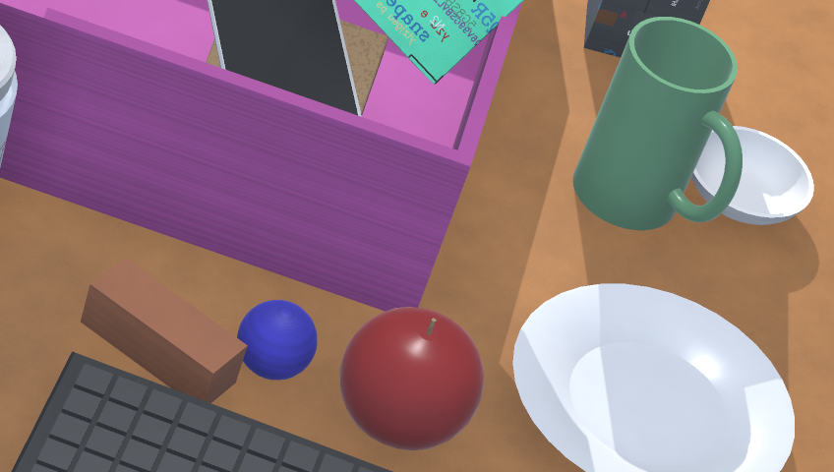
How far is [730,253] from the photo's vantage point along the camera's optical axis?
1.71 m

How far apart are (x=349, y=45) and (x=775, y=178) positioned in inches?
11.27

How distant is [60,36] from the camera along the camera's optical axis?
1520mm

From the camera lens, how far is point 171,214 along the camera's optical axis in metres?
1.58

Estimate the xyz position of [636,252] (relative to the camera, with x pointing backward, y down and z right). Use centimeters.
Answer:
(-168.7, 1.0, 12.9)

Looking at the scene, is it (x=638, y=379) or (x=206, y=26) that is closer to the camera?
(x=638, y=379)

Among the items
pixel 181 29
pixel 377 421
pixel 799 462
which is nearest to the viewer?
pixel 377 421

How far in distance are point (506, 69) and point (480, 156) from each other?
8.7cm

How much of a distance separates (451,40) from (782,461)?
298 millimetres

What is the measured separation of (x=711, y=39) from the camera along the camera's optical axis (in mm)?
1671

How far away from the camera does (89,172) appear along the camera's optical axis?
5.176 ft

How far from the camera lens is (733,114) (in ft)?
5.92

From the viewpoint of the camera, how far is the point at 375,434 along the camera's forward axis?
4.919 feet

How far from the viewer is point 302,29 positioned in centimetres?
163.8

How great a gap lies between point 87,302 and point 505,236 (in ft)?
0.89

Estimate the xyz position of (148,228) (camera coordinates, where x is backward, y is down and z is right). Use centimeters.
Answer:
(-159.5, -0.4, -14.9)

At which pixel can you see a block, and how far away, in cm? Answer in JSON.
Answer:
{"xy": [162, 332], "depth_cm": 150.1}

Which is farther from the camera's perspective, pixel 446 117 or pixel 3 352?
pixel 446 117

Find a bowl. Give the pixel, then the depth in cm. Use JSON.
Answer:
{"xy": [763, 178], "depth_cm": 175.8}
